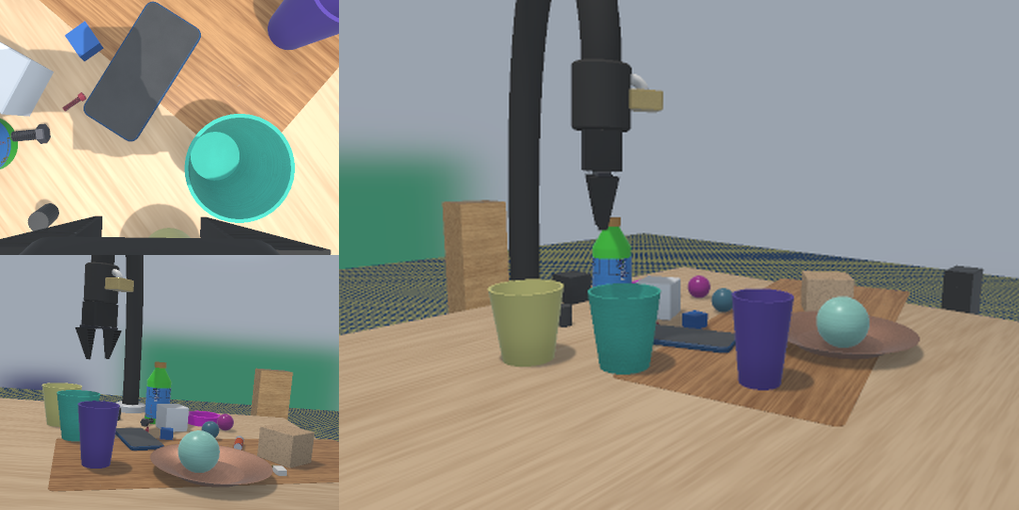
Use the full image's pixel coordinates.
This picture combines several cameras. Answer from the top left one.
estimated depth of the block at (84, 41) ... 27.8 cm
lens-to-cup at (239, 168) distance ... 29.5 cm
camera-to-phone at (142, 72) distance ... 29.3 cm
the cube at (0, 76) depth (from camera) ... 23.7 cm
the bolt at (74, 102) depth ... 29.0 cm
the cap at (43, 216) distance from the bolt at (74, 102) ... 12.5 cm
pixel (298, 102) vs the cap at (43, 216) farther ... pixel (298, 102)
